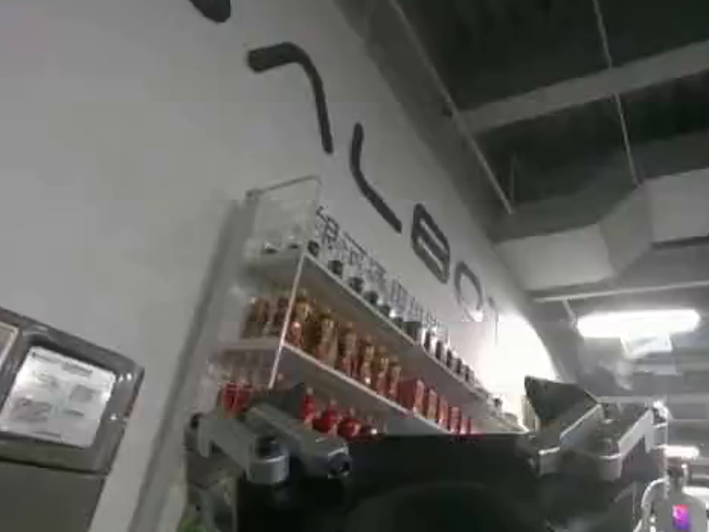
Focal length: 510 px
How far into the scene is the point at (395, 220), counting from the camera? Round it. The point at (395, 220) sits about 3.1 meters away.
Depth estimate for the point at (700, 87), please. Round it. Somewhere near 3.8 meters.
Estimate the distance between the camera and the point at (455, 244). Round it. About 3.9 meters from the camera.
